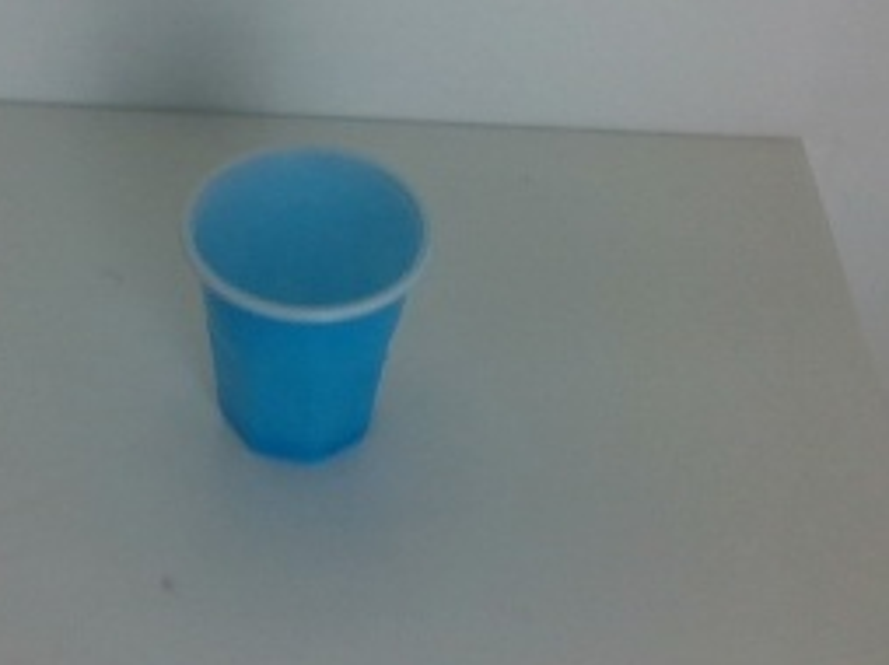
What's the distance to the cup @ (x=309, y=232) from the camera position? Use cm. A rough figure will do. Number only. 48
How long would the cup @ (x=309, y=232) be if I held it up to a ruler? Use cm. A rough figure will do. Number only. 10
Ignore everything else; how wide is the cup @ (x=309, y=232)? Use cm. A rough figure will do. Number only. 5
